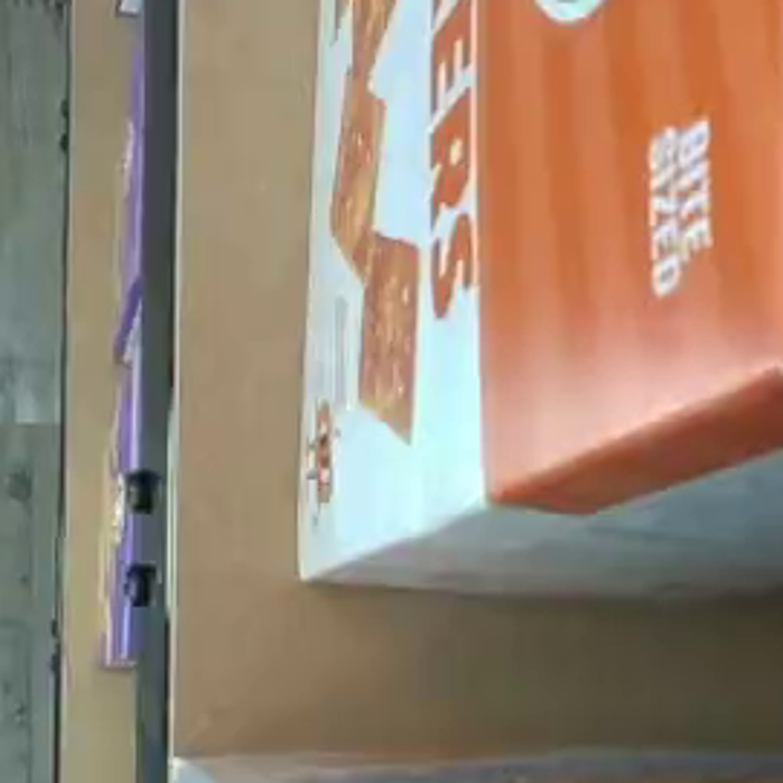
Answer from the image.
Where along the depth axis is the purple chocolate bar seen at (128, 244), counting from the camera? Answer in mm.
831
